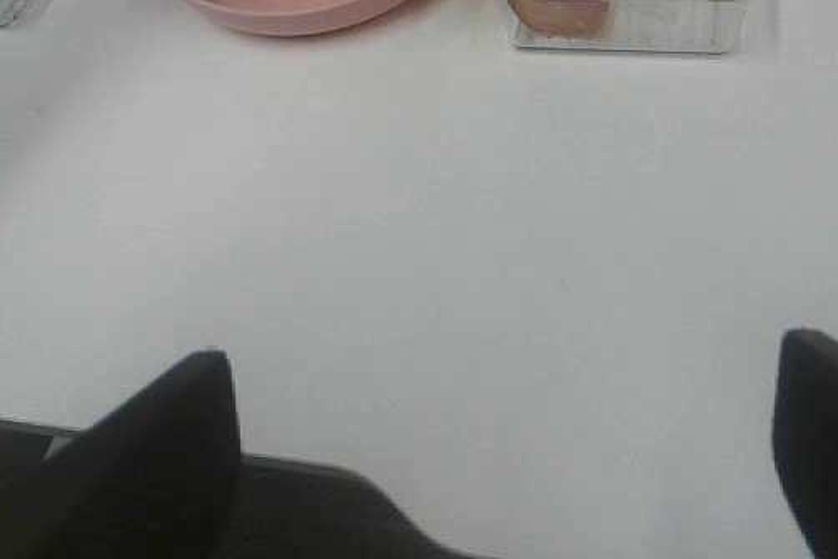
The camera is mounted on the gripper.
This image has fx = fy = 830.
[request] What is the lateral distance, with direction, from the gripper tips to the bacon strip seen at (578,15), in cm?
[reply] Right by 5.0 centimetres.
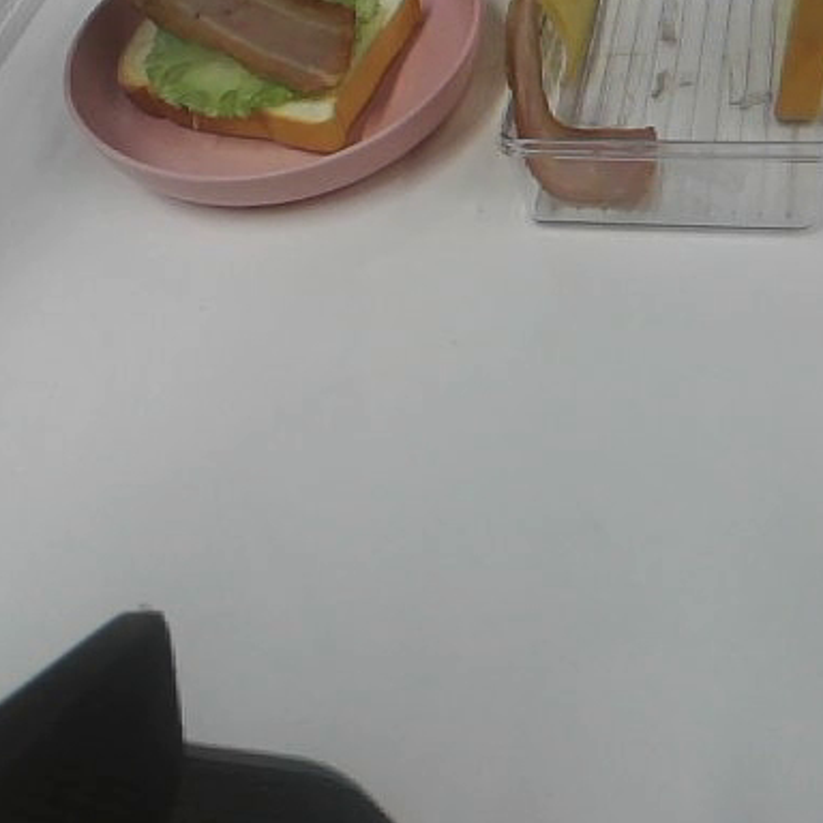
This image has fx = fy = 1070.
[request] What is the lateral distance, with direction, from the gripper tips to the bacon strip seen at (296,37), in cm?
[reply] Left by 9.0 centimetres.
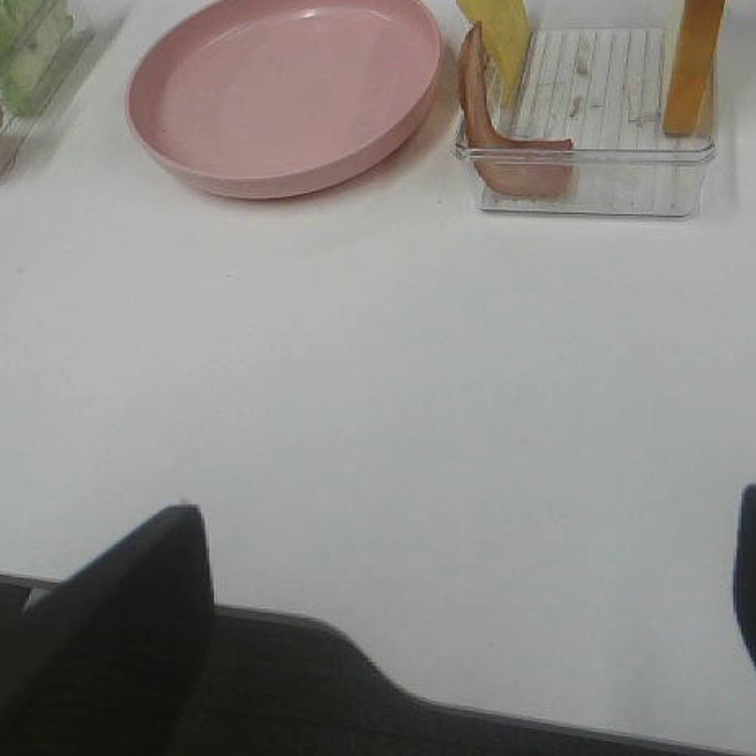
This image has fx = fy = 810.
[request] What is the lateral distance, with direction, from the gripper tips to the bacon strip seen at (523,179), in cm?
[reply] Right by 4.0 centimetres.
